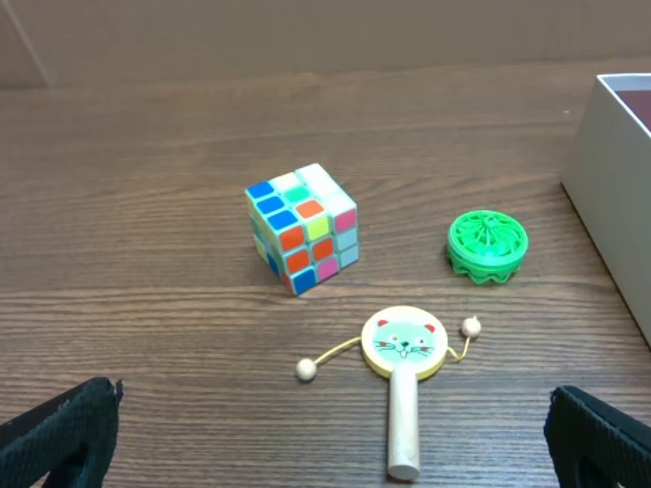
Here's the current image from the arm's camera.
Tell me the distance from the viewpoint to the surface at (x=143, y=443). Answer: 236 millimetres.
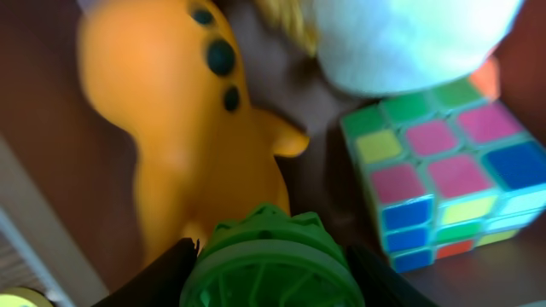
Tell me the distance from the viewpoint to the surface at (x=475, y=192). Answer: 94 millimetres.
